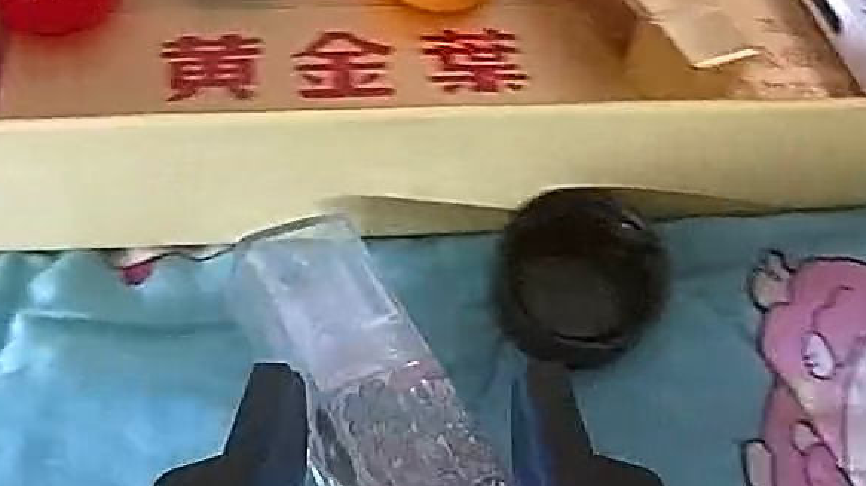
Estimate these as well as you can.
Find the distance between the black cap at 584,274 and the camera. 15.8 cm
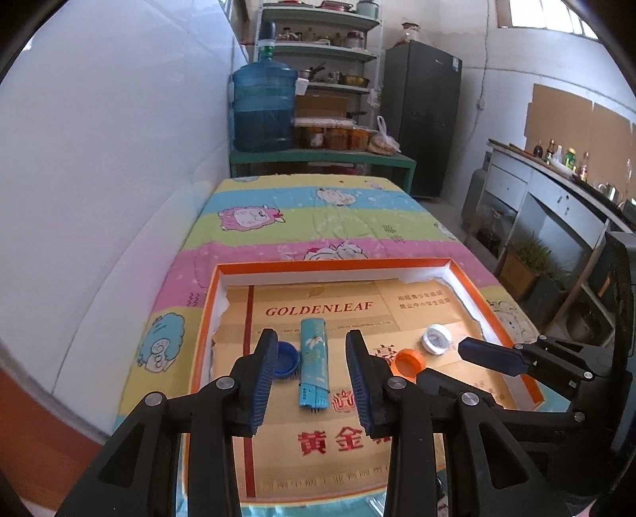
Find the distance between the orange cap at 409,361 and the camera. 20.4 cm
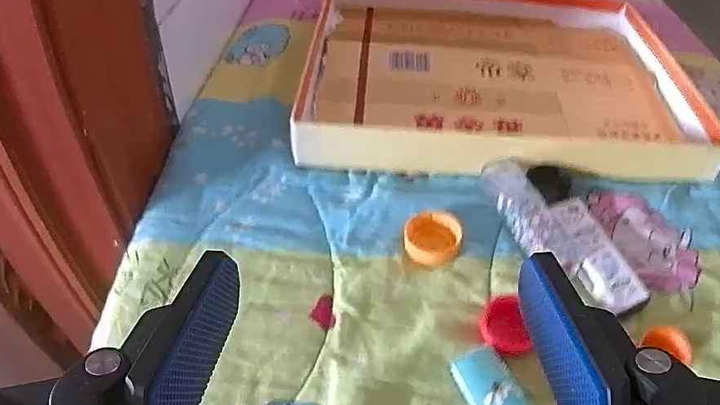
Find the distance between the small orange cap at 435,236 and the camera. 27.0 cm
